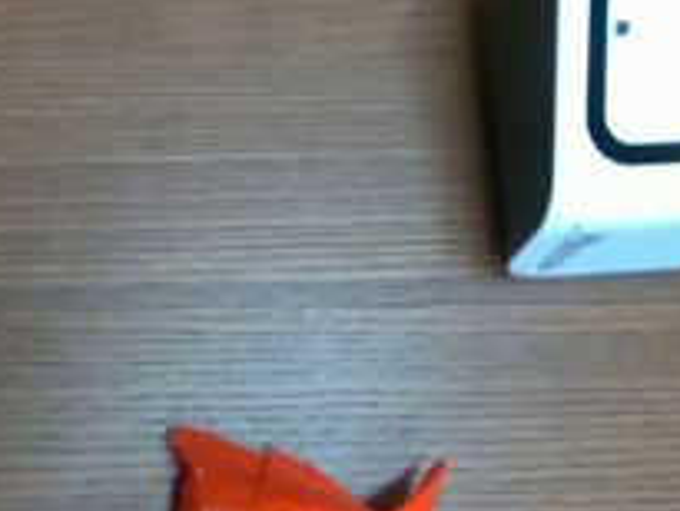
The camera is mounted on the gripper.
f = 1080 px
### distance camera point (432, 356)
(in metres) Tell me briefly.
The depth of point (432, 356) is 0.381 metres.

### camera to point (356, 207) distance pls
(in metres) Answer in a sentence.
From the viewpoint of this photo, point (356, 207) is 0.386 metres away.

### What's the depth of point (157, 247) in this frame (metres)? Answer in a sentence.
Relative to the camera, point (157, 247) sits at a depth of 0.366 metres.

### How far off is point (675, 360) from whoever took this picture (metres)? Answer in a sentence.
In this image, the depth of point (675, 360) is roughly 0.402 metres.

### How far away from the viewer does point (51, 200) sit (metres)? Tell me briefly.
The camera's distance to point (51, 200) comes out to 0.361 metres.

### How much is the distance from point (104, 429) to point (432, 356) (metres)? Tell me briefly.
The straight-line distance between point (104, 429) and point (432, 356) is 0.116 metres.

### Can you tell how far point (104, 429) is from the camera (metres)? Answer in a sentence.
From the viewpoint of this photo, point (104, 429) is 0.349 metres away.

